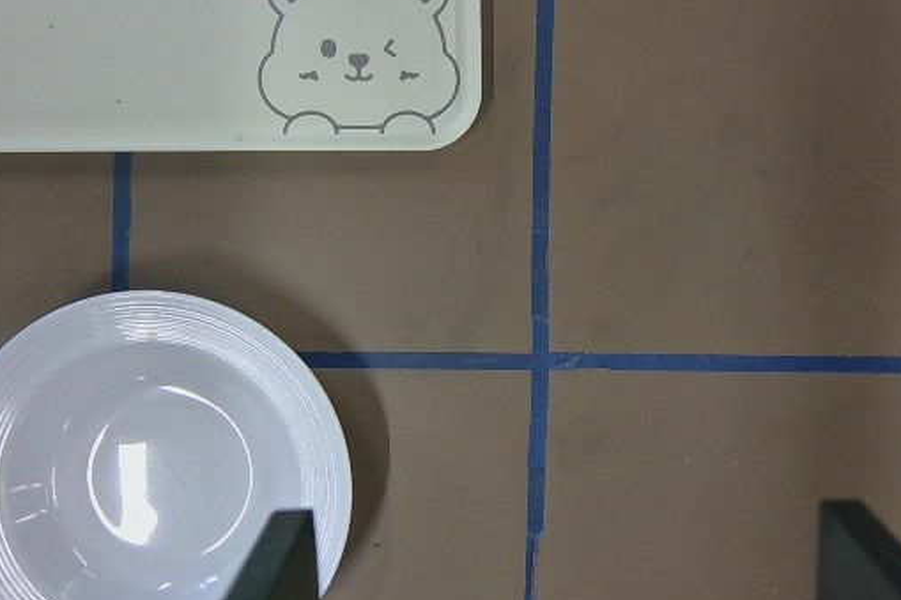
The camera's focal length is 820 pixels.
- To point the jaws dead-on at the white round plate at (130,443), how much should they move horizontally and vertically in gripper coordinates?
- 23cm left, 10cm down
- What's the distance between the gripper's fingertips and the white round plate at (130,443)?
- around 40cm
